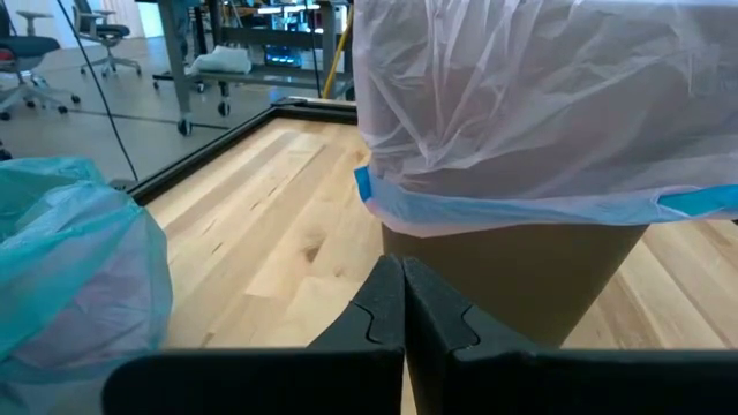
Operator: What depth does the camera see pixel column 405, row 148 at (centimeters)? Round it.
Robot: Pixel column 405, row 148 has a depth from the camera of 20 cm.
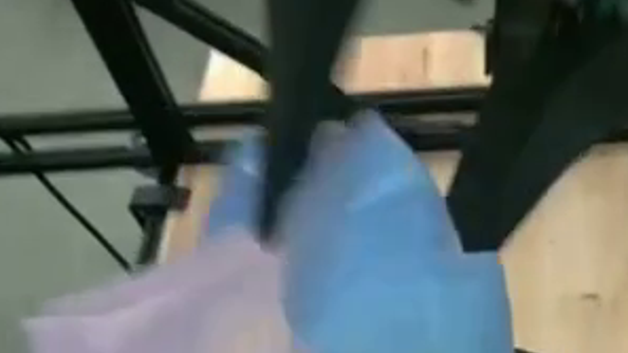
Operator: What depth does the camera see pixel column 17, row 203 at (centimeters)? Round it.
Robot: Pixel column 17, row 203 has a depth from the camera of 183 cm.
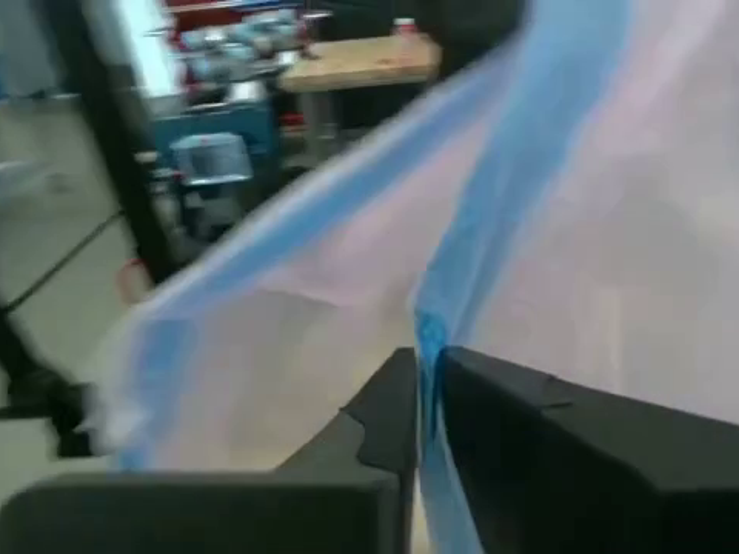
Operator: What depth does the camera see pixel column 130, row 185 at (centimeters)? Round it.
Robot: Pixel column 130, row 185 has a depth from the camera of 54 cm.
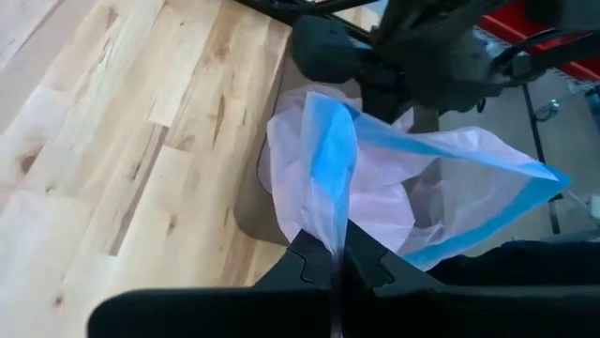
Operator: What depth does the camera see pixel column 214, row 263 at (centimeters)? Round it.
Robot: Pixel column 214, row 263 has a depth from the camera of 42 cm.
